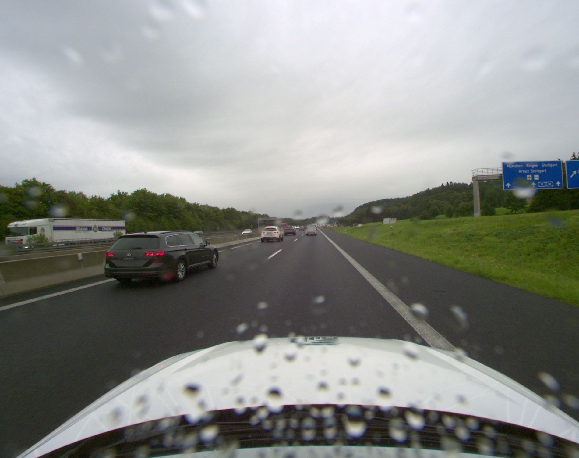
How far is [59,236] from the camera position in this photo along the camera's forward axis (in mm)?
38524

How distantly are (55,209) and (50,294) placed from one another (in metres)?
70.3

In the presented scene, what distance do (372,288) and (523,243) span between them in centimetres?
954

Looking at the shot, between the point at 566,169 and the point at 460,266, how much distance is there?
44775 mm

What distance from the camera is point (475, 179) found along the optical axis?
4018cm

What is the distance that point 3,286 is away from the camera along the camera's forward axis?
739cm

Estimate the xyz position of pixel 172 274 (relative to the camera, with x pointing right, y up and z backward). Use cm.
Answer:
(-312, -121, -827)

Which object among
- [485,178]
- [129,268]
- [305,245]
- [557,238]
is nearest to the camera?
[129,268]

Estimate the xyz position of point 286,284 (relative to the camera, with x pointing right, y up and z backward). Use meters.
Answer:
(-0.03, -1.44, -7.76)

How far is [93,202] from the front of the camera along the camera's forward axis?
75.8 metres

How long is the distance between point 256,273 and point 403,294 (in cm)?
505

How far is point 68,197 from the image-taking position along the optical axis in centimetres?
6865

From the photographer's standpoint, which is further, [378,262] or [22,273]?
[378,262]

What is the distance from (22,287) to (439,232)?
2407cm

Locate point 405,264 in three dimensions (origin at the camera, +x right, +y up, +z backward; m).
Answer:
(4.47, -1.34, -10.95)

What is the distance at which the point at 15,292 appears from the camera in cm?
752

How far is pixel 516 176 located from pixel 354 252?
3741 centimetres

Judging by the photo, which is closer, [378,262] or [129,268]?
[129,268]

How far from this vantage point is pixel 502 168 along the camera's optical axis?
39323 millimetres

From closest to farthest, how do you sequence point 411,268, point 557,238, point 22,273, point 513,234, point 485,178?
1. point 22,273
2. point 411,268
3. point 557,238
4. point 513,234
5. point 485,178

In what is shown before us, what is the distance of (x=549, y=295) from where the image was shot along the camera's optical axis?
19.4 ft

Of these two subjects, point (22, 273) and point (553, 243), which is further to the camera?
point (553, 243)

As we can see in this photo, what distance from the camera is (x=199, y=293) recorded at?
23.3 ft
